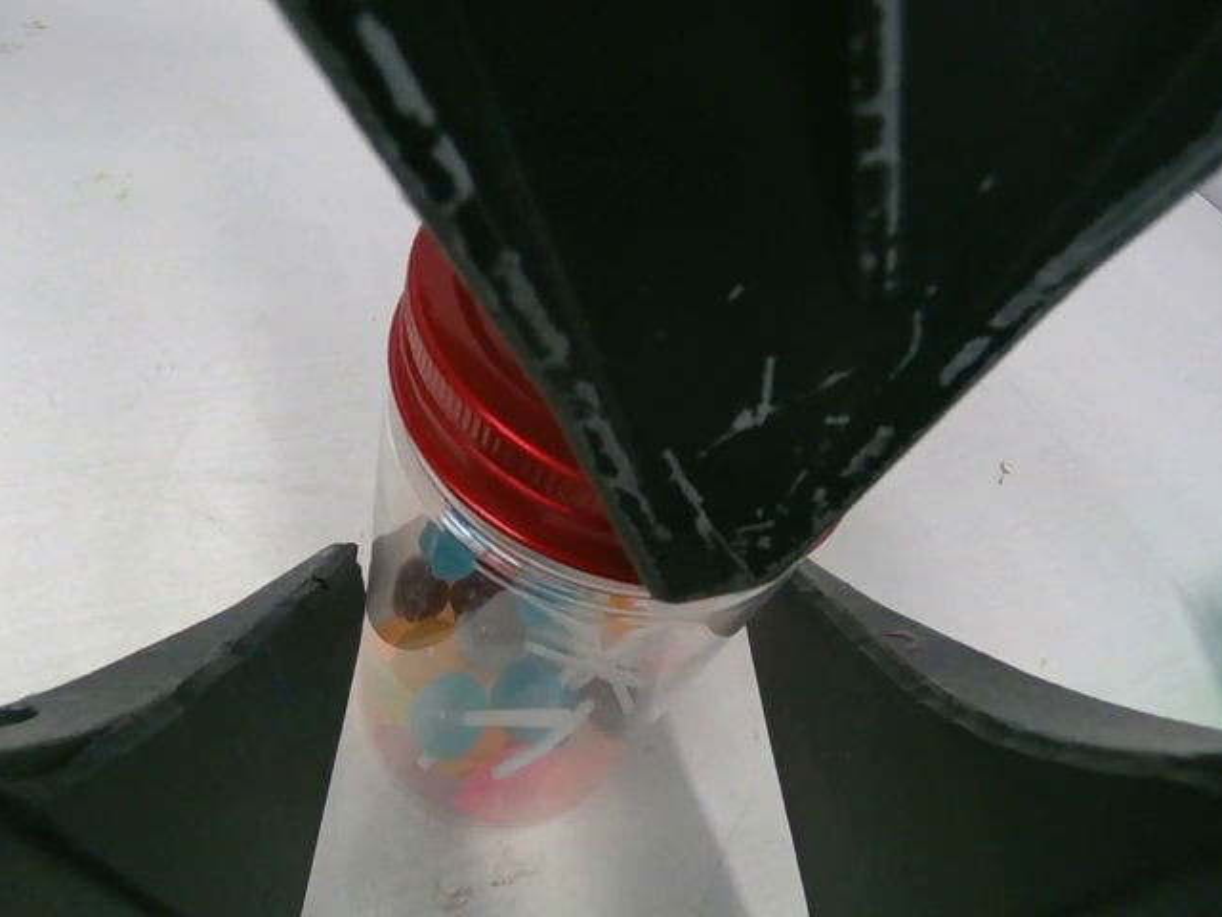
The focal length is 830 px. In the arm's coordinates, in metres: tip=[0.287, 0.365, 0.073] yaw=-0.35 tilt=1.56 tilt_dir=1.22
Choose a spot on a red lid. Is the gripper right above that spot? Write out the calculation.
Red lid: pixel (480, 421)
Going straight down, the gripper lands at: (501, 698)
Error right in the image: about -0.021 m
Error up in the image: about -0.024 m (measured parallel to the ground, though from here the point appears above the landing spot)
Image right, in the arm's axes = (cos(yaw), sin(yaw)) = (cos(-0.35), sin(-0.35)) = (0.939, -0.343)
Image up, in the arm's axes = (-sin(yaw), cos(yaw)) = (0.343, 0.939)
Move = error right * image right + error up * image up = -0.021 * (0.939, -0.343) + (-0.024) * (0.343, 0.939) = (-0.028, -0.015) m
New position = tip + move = (0.287, 0.365) + (-0.028, -0.015) = (0.259, 0.350) m
Length of the move = sqrt((-0.028)^2 + (-0.015)^2) = 0.032 m
Lined up (within 0.02 m)? 0.032 >= 0.02, so no
